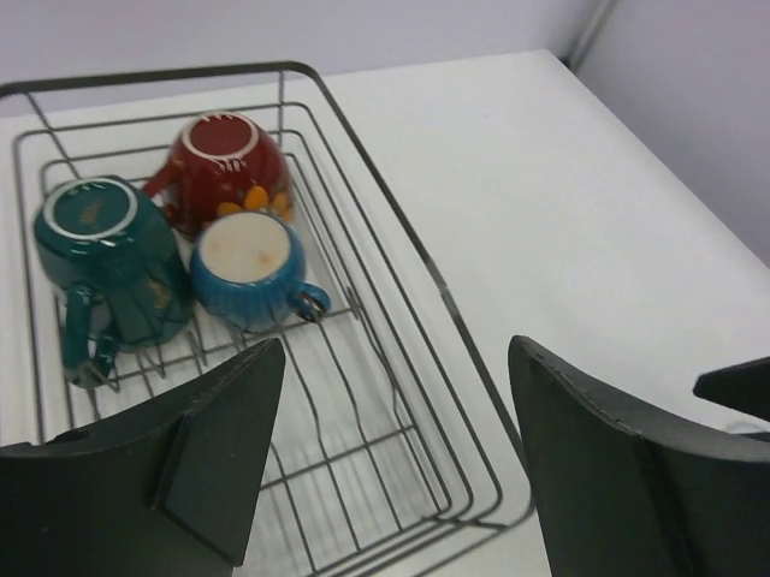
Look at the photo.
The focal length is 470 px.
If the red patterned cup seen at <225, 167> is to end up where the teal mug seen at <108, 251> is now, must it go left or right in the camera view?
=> Left.
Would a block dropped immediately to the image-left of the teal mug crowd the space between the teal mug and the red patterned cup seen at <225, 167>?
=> No.
